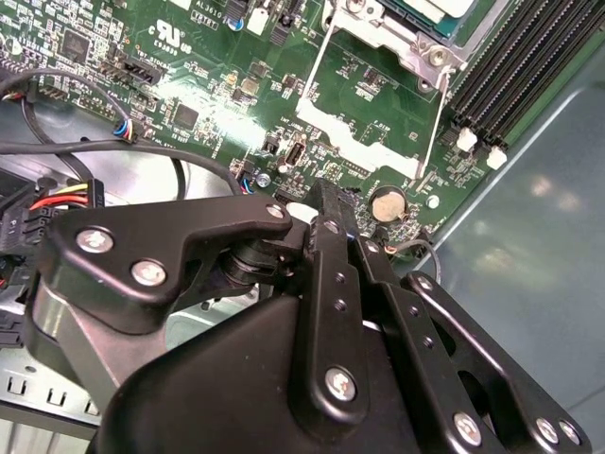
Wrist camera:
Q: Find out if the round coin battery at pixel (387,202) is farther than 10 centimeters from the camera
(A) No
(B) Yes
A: B
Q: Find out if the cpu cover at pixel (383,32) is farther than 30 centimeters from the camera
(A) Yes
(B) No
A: B
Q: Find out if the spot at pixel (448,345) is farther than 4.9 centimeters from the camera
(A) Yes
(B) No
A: A
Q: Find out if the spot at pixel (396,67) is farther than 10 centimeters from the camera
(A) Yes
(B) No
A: A
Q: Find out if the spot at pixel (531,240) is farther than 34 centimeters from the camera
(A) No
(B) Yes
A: A
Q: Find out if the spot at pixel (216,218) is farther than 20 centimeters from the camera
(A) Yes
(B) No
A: B
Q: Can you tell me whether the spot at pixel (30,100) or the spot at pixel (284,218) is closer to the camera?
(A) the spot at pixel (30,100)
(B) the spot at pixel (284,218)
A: B
